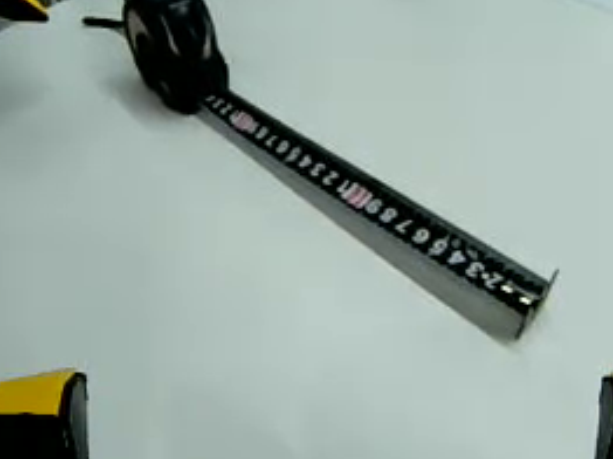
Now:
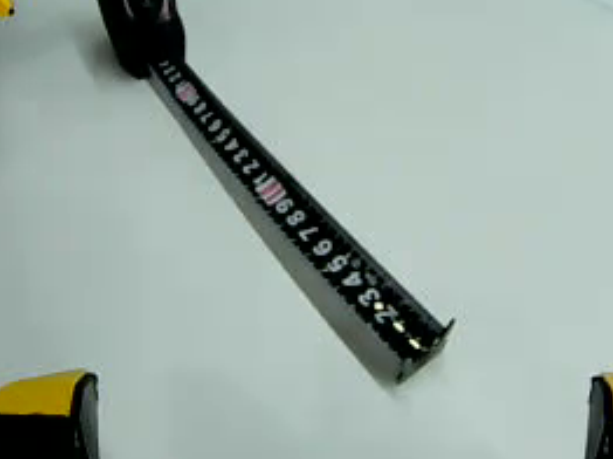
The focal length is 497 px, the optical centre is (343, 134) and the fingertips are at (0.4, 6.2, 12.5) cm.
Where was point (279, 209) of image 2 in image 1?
[370, 210]
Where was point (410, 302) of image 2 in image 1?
[512, 266]
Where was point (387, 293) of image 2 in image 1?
[490, 263]
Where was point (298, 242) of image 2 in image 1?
[398, 235]
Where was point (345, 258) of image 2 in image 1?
[444, 241]
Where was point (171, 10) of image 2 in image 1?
[213, 46]
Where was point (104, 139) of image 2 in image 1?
[158, 173]
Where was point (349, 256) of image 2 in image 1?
[448, 238]
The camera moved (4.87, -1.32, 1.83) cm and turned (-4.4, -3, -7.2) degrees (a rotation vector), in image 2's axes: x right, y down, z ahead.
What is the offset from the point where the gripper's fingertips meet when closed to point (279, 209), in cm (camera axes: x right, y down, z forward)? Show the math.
In image 1: (370, 210)
Lens distortion: small
With the camera's turn undone = (370, 210) rotated by (4.4, 3, 7.2) degrees = (388, 176)
Parallax in x = 388 - 279 = 109 px
Pixels from centre = 388 - 343 = 45 px
Depth = (focal length * move right - pixels from centre * move ahead) / parallax = (497 * 4.87 - 45 * 1.83) / 109 = (2420.39 - 82.35) / 109 = 2338.04 / 109 = 21.4 cm
Right of the camera = (x - centre x) * depth / focal length = (279 - 343) * 21.4 / 497 = -2.8 cm
Down from the camera = (y - centre y) * depth / focal length = (209 - 134) * 21.4 / 497 = 3.2 cm
Offset = (right, down, depth) - fingertips = (-2.8, 3.2, 21.4) - (0.4, 6.2, 12.5) = (-3.2, -3.0, 8.9) cm
Between the fingers? no
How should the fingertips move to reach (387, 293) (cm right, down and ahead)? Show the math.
In image 1: (490, 263)
Lens distortion: small
With the camera's turn undone = (490, 263) rotated by (4.4, 3, 7.2) degrees = (501, 244)
Parallax in x = 501 - 387 = 114 px
Pixels from centre = 501 - 343 = 158 px
Depth = (focal length * move right - pixels from centre * move ahead) / parallax = (497 * 4.87 - 158 * 1.83) / 114 = (2420.39 - 289.14) / 114 = 2131.25 / 114 = 18.7 cm
Right of the camera ~ 1.7 cm
Down from the camera ~ 6.2 cm
Offset = (right, down, depth) - fingertips = (1.7, 6.2, 18.7) - (0.4, 6.2, 12.5) = (1.3, 0.0, 6.2) cm
Between the fingers? no
